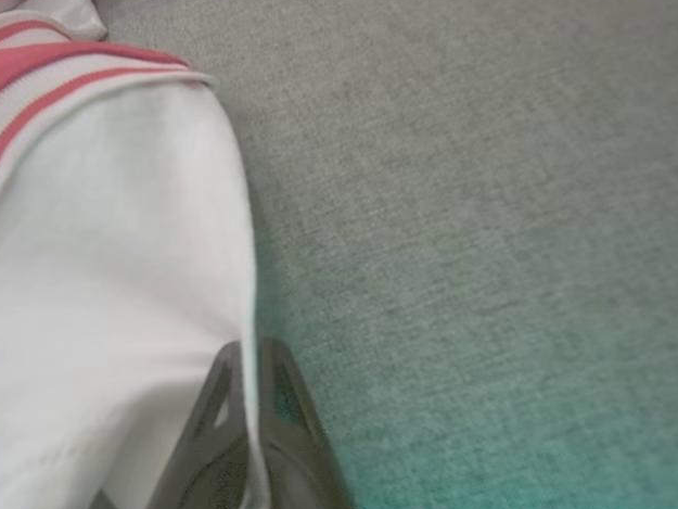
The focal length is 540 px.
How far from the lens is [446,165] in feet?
0.404

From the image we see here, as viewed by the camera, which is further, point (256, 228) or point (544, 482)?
point (256, 228)

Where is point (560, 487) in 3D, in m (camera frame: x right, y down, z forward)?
(0.033, 0.035, 0.082)

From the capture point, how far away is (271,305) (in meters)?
0.107

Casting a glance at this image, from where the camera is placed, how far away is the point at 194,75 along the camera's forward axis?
5.06 inches

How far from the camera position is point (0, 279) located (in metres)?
0.107

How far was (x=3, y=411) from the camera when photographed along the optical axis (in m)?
0.088

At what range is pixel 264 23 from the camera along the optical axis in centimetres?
17.1

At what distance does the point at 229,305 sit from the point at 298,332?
0.57 inches

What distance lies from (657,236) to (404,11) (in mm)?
94

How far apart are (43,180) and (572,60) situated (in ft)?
0.406

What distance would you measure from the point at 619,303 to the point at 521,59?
69mm

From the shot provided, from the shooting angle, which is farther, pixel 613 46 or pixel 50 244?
pixel 613 46

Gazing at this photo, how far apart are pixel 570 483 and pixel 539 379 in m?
0.017

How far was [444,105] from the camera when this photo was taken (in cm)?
13.5

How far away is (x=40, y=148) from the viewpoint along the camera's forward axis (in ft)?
0.367

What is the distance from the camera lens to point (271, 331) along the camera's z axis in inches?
4.05

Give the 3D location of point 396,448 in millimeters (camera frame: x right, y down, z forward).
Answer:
(9, 32, 88)

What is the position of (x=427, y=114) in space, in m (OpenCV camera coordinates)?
(0.020, -0.032, 0.134)

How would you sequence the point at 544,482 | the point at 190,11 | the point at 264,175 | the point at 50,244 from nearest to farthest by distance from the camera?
the point at 544,482 < the point at 50,244 < the point at 264,175 < the point at 190,11

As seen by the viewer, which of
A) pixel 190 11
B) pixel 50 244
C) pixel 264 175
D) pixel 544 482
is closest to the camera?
pixel 544 482

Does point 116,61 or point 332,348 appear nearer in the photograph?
point 332,348

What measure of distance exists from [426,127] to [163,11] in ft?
0.381
